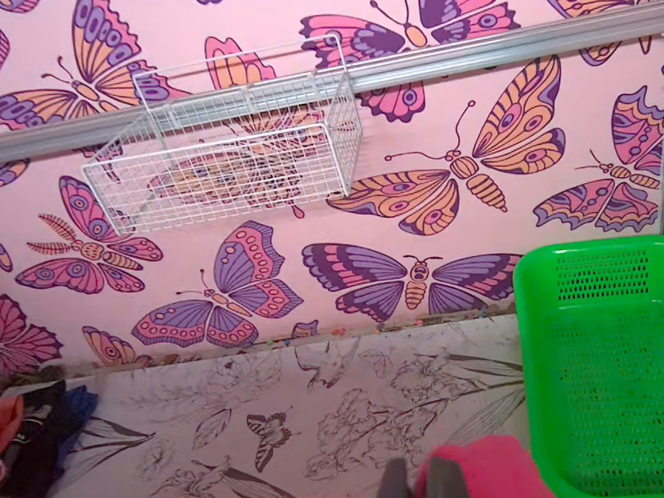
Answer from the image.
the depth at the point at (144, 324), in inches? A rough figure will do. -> 37
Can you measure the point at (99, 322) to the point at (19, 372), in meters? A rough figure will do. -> 0.21
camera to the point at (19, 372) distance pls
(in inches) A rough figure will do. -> 41
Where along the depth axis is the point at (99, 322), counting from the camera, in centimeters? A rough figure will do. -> 95
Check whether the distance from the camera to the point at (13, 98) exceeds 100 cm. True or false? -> False.
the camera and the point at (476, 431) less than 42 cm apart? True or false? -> False.
